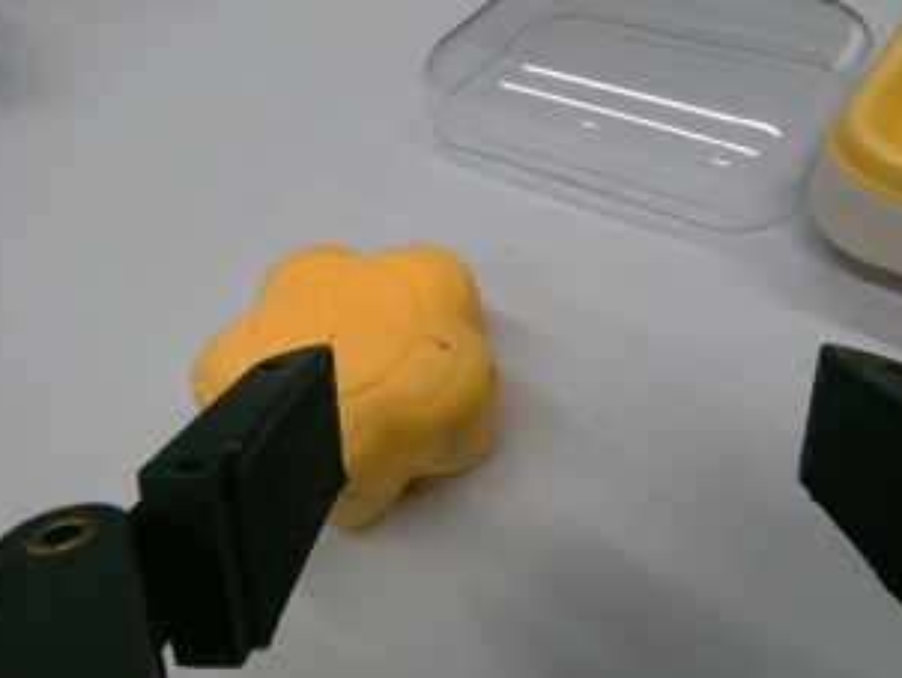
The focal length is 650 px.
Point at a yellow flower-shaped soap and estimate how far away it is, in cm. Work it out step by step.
Location: (386, 306)
Endpoints: (270, 278), (471, 461)
Size in pixels = sqrt((471 - 270)^2 + (461 - 278)^2) = 272 px
Real size ≈ 6.0 cm
Distance = focal length * real size / size in pixels = 650 * 6.0 / 272 = 14.3 cm
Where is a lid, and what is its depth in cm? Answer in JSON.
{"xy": [658, 106], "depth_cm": 22.3}
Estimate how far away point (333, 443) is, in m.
0.091
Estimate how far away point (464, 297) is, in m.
0.140
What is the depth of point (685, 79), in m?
0.231
